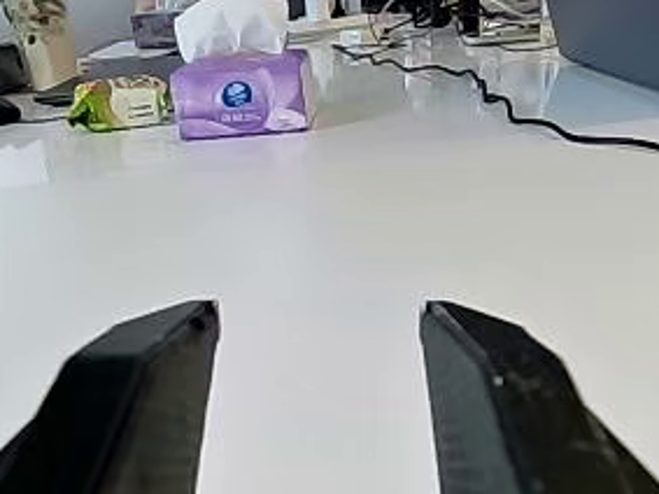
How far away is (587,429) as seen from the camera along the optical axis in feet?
0.212

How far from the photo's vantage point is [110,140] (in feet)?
2.152

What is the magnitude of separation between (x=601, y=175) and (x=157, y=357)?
400 mm

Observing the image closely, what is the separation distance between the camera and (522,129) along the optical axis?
54.7 centimetres

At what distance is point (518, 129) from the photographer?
1.801 feet

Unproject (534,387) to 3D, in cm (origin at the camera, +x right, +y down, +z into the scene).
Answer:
(2.1, 1.4, 7.0)

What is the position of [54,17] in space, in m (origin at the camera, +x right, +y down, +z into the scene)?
(-0.370, -0.308, 0.980)

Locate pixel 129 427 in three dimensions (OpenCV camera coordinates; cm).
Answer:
(-1.9, 1.7, 6.6)

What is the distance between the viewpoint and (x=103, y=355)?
0.245 feet

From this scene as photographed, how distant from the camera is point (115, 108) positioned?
0.694m

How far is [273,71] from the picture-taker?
0.610 m

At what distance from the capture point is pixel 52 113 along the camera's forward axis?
0.822m

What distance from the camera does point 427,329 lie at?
9.7cm
